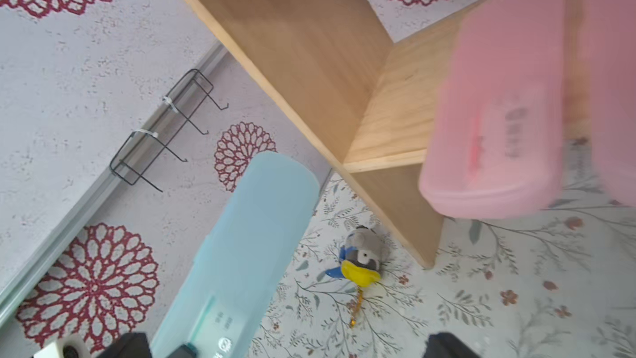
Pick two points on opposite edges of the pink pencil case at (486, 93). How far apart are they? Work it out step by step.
Real size ≈ 8.0 cm
Opposite edges: (441, 93), (562, 95)
Size in the image = √((562 − 441)² + (95 − 93)²) = 121 px
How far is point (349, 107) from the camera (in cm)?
33.5
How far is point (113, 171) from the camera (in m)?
0.514
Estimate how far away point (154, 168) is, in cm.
58.5
